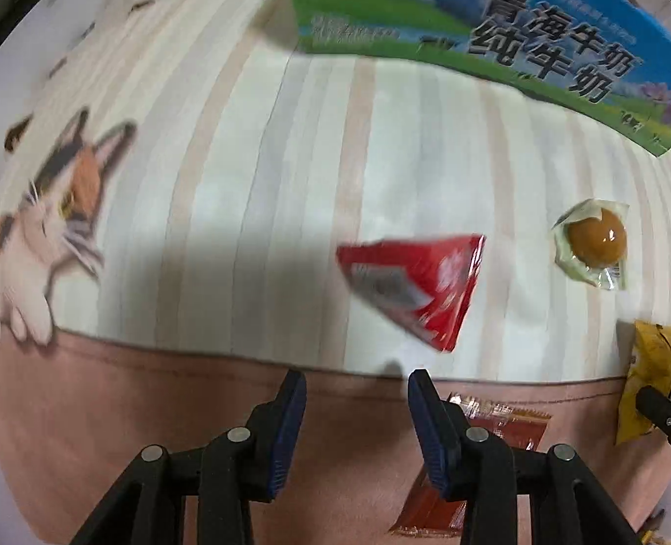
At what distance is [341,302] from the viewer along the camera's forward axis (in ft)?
0.460

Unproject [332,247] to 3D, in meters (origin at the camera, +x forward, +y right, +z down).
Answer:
(0.144, -0.002, -0.012)

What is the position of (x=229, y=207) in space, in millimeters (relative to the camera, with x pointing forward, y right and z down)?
(147, -54, -33)

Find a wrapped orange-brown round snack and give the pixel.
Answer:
(596,242)

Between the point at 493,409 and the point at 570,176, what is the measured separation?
15.6 centimetres

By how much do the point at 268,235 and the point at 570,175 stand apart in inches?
7.60

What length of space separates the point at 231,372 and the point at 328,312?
5.6 cm

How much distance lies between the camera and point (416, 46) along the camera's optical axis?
150 mm

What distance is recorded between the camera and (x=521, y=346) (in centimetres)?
13.5

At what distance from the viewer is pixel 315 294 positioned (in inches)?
5.54

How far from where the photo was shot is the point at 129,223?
0.477 ft

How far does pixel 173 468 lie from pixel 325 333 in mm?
91

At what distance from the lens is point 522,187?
14.8cm

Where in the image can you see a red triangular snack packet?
(417, 286)

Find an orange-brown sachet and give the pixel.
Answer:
[439, 511]

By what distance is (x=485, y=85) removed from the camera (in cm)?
16.2

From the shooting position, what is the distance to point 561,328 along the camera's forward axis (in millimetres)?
135
